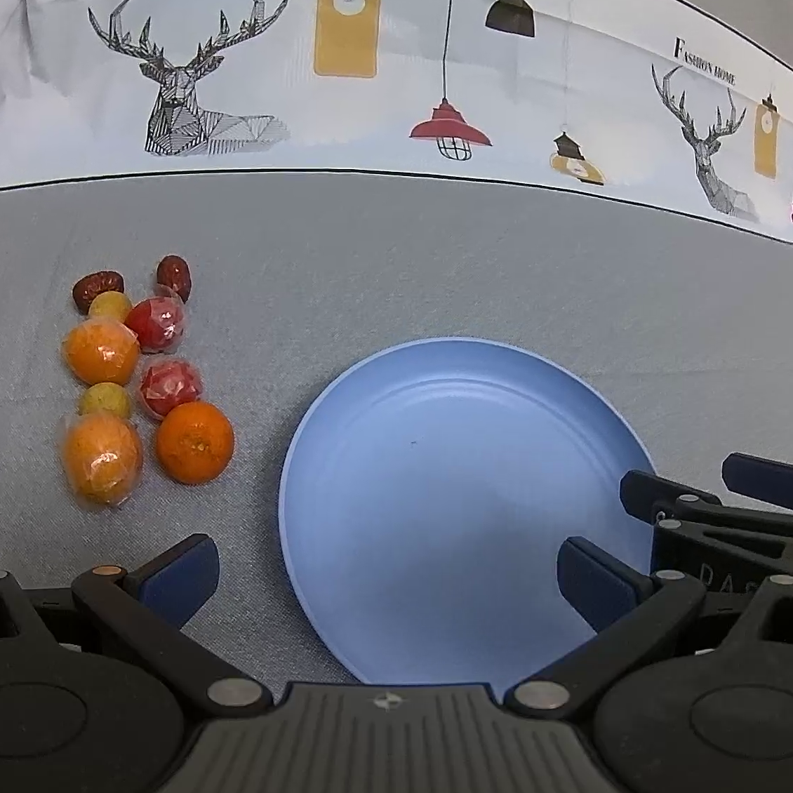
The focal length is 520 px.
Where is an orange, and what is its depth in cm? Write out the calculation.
Location: (194, 441)
Edge pixels: (194, 401), (194, 483)
Size in the image = 483 - 401 = 82 px
Real size ≈ 3.7 cm
Depth = focal length · real size / size in the image = 520 · 3.7 / 82 = 23.5 cm
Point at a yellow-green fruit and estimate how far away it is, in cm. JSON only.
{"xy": [104, 396], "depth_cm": 22.3}
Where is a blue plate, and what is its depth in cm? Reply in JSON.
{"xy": [440, 476], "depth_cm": 25.9}
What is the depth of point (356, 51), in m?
0.40
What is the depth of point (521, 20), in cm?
41.4
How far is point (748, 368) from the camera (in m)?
0.37
